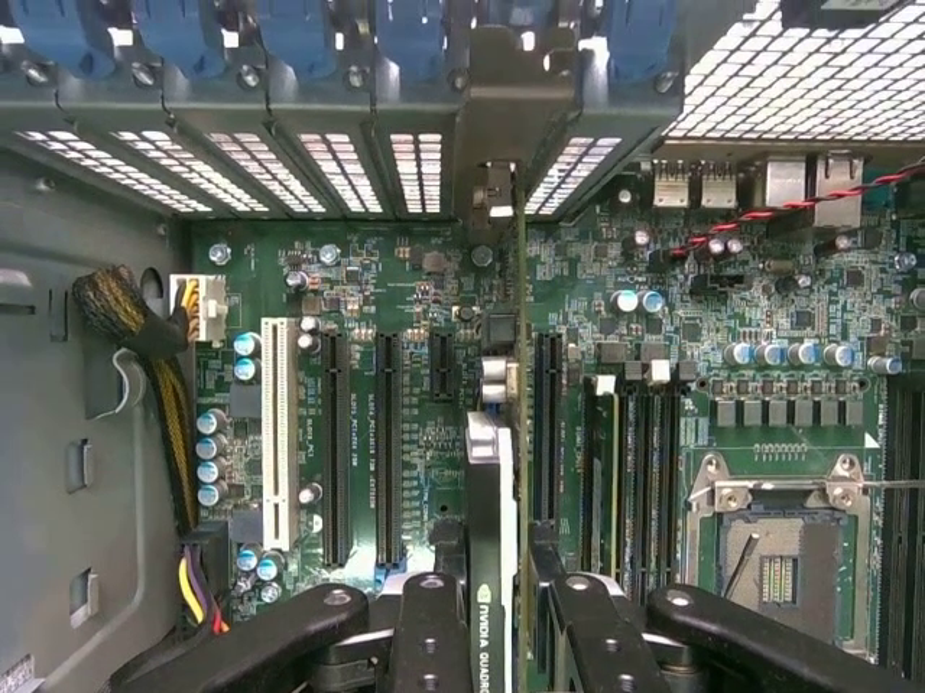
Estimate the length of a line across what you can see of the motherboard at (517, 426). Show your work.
Real size ≈ 27.9 cm
Edges: (197, 425), (895, 428)
Size in pixels = sqrt((895 - 197)^2 + (428 - 425)^2) = 698 px
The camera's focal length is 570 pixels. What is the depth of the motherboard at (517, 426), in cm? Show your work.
Distance from the camera = focal length * real size / size in pixels = 570 * 27.9 / 698 = 22.8 cm
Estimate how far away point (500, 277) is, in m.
0.22
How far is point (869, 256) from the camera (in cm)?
22.9
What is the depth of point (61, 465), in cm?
15.6
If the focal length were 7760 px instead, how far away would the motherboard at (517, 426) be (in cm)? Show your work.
Distance from the camera = focal length * real size / size in pixels = 7760 * 27.9 / 698 = 310.2 cm
